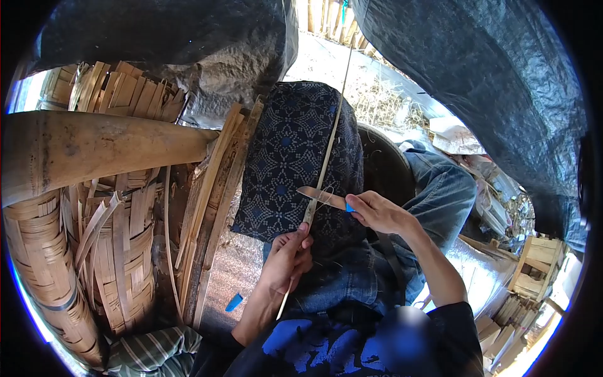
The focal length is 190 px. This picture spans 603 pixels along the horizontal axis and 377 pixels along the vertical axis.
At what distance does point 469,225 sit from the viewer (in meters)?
1.015

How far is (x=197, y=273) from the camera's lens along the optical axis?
18.81 inches

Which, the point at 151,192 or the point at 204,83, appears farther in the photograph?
the point at 204,83

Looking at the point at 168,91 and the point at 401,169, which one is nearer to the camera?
the point at 168,91

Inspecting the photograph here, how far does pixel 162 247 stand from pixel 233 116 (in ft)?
1.638

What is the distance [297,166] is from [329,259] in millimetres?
173

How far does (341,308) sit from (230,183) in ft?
1.186

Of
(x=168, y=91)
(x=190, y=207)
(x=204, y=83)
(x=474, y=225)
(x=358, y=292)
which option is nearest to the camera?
(x=358, y=292)

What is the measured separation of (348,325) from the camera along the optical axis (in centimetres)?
23.6

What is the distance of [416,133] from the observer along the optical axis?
0.976 metres

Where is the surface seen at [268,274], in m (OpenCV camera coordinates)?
(-0.043, 0.138, 0.260)

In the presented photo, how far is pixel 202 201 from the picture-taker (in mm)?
442

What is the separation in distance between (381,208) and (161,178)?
1.794 feet

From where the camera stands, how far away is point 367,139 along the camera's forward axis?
63.5 centimetres

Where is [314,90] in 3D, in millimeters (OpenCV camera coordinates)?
(34, -183, 360)

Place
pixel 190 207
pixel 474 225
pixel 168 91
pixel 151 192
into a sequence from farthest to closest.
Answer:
pixel 474 225, pixel 190 207, pixel 151 192, pixel 168 91

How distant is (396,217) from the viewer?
0.288 meters

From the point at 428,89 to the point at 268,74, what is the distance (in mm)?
521

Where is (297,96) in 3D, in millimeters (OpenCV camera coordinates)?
(-1, -168, 358)

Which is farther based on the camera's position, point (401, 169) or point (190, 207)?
point (401, 169)

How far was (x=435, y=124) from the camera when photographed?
0.914 metres

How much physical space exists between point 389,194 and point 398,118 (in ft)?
1.749

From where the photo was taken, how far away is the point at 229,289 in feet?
1.623
